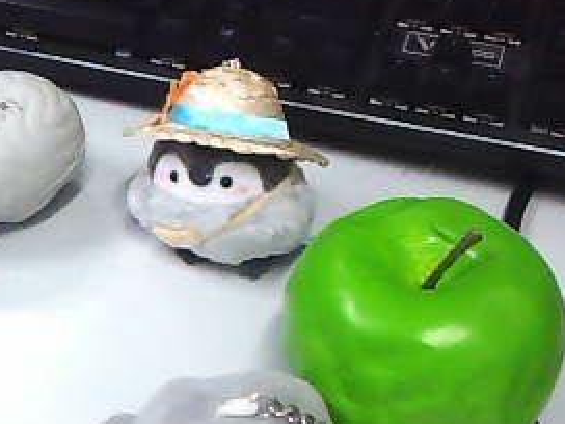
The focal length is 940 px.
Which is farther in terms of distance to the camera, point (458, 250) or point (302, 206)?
point (302, 206)

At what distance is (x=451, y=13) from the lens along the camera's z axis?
1.387ft

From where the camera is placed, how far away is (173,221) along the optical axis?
333 millimetres

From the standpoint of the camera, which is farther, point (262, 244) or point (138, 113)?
point (138, 113)

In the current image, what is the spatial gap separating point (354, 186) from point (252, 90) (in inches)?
3.31

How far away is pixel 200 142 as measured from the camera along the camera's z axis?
30.8cm

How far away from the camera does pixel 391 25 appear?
0.42 m

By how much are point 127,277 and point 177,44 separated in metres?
0.11

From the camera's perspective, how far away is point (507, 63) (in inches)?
15.84

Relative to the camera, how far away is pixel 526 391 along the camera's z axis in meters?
0.26

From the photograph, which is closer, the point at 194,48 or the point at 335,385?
the point at 335,385

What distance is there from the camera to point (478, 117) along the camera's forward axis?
0.38 m

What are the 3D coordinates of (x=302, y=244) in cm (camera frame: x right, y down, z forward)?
(0.7, 1.2, 36.5)

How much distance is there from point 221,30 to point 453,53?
0.324 ft

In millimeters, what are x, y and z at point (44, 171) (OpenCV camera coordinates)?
(-86, -15, 338)

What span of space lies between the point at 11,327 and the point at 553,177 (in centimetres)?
23.2

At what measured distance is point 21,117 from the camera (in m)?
0.34

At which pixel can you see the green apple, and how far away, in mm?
(422, 335), 248 mm
